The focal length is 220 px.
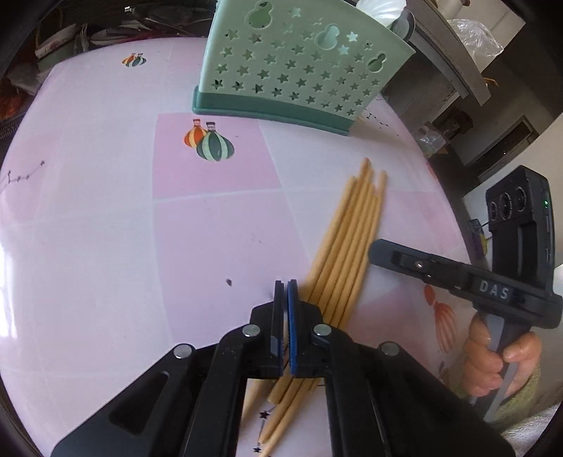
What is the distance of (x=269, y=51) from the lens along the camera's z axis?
0.414 feet

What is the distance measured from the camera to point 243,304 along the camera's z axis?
0.119 m

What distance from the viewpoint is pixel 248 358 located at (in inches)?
2.70

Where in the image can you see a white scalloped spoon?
[380, 11]

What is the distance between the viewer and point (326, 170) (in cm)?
19.6

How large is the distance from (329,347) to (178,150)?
16.1 centimetres

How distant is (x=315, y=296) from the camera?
13.7cm

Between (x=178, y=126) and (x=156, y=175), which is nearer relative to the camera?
(x=156, y=175)

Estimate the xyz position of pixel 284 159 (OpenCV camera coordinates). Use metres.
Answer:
(0.003, -0.068, 0.181)

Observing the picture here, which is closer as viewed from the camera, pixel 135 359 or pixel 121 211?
pixel 135 359

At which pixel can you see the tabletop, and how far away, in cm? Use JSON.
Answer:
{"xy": [105, 229], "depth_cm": 10.1}

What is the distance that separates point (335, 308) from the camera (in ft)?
0.457

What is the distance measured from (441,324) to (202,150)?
0.291m

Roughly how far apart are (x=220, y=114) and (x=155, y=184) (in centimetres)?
9.7

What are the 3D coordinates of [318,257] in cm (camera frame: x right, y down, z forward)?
(2.6, 1.4, 15.0)

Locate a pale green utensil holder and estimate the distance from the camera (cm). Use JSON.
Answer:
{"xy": [295, 66], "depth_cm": 14.6}

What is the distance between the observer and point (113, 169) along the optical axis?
0.380ft

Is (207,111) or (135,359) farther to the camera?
(207,111)

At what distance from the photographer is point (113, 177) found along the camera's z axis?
0.114 m

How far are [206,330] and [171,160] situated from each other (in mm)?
119
